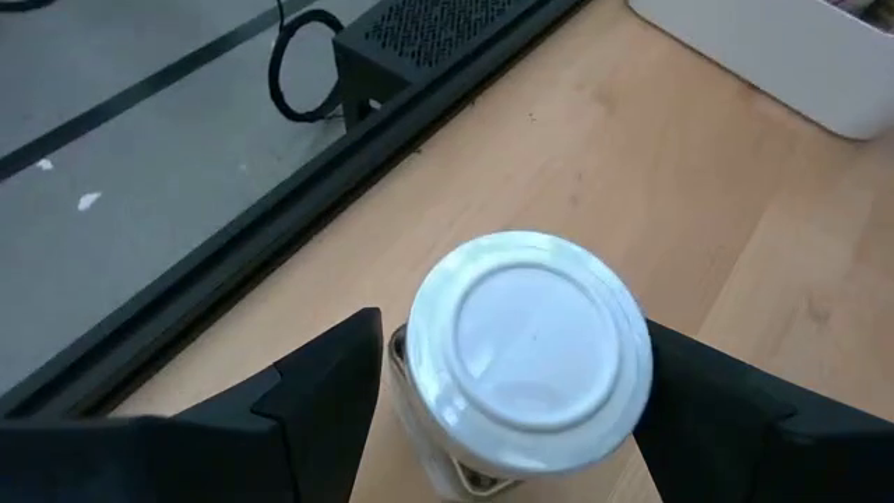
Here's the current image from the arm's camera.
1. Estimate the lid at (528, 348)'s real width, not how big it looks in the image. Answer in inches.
Edge to edge, the lid at (528, 348) spans 1.6 inches.
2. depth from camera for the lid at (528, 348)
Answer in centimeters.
In camera coordinates, the lid at (528, 348) has a depth of 7.5 centimeters.
